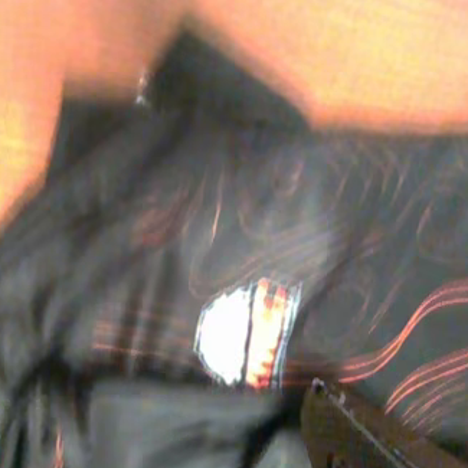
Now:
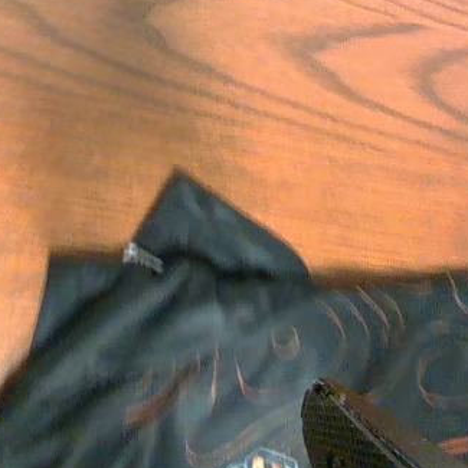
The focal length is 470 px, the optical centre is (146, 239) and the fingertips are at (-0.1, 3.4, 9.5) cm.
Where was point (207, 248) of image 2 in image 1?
[210, 93]
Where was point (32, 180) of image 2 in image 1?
[49, 13]
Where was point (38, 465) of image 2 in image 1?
[52, 276]
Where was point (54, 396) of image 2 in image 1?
[67, 215]
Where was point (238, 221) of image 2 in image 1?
[239, 72]
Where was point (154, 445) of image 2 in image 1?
[159, 267]
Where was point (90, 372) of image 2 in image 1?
[98, 196]
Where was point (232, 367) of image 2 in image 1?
[233, 204]
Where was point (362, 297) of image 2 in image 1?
[362, 150]
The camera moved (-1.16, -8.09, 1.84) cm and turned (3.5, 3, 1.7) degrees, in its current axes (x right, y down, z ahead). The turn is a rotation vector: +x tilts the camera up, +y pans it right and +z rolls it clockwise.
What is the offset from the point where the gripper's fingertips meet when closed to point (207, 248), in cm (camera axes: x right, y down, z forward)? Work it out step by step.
Same point in image 1: (210, 93)
Lens distortion: small
Corrected for the turn = (210, 93) rotated by (-3.5, -3, -1.7) degrees = (180, 123)
Parallax in y = 123 - 248 = -125 px
Pixels from centre = 123 - 239 = -116 px
Depth = (focal length * move down - pixels from centre * move ahead) / parallax = (470 * (-8.09) - (-116) * 1.84) / (-125) = (-3802.3 - (-213.44)) / (-125) = -3588.86 / (-125) = 28.7 cm
Right of the camera = (x - centre x) * depth / focal length = (207 - 146) * 28.7 / 470 = 3.7 cm
Down from the camera = (y - centre y) * depth / focal length = (248 - 239) * 28.7 / 470 = 0.5 cm
From the fingertips = (right, down, depth) - fingertips = (3.7, 0.5, 28.7) - (-0.1, 3.4, 9.5) = (3.8, -2.9, 19.2) cm
Between the fingers? no
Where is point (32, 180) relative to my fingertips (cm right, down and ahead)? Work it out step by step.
Same point in image 1: (49, 13)
Lens distortion: small
Corrected for the turn = (49, 13) rotated by (-3.5, -3, -1.7) degrees = (20, 48)
Parallax in y = 48 - 180 = -132 px
Pixels from centre = 48 - 239 = -191 px
Depth = (focal length * move down - pixels from centre * move ahead) / parallax = (470 * (-8.09) - (-191) * 1.84) / (-132) = (-3802.3 - (-351.44)) / (-132) = -3450.86 / (-132) = 26.1 cm
Right of the camera = (x - centre x) * depth / focal length = (32 - 146) * 26.1 / 470 = -6.3 cm
Down from the camera = (y - centre y) * depth / focal length = (180 - 239) * 26.1 / 470 = -3.3 cm
From the fingertips = (right, down, depth) - fingertips = (-6.3, -3.3, 26.1) - (-0.1, 3.4, 9.5) = (-6.2, -6.7, 16.6) cm
Between the fingers? no
